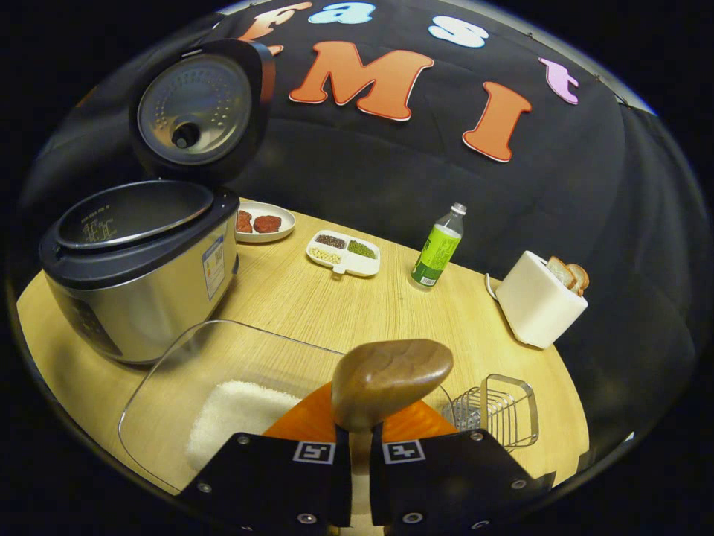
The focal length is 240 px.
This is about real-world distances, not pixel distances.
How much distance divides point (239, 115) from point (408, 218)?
58.6cm

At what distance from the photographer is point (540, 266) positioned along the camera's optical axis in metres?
0.414

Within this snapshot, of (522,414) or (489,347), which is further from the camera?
(489,347)

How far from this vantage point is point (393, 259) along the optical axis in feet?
1.979

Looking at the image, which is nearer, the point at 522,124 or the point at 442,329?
the point at 442,329

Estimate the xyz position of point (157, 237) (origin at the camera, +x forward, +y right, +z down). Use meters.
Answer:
(0.127, -0.147, -0.026)

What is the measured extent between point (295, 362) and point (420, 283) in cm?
32.8

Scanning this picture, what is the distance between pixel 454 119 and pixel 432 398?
727mm

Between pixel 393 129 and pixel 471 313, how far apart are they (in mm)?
574

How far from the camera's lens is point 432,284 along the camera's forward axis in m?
0.488

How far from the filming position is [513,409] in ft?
0.782

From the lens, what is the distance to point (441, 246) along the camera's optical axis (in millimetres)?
445

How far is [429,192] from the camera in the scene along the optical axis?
2.097 ft

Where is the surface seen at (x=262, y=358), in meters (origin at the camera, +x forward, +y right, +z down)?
(0.233, -0.105, 0.114)

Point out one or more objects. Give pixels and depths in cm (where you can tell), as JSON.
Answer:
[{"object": "pale wood-grain table", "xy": [355, 304], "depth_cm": 39.2}, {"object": "rice cooker", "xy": [139, 268]}, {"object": "wooden spoon", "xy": [390, 381]}, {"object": "white round plate", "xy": [277, 234], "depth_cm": 49.8}, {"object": "white boxy toaster", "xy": [537, 309], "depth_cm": 37.1}, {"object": "chopstick holder", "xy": [503, 409]}]

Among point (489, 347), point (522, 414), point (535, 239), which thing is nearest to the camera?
point (522, 414)

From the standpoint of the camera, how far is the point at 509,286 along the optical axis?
50.9cm

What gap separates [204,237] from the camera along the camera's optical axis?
169 mm
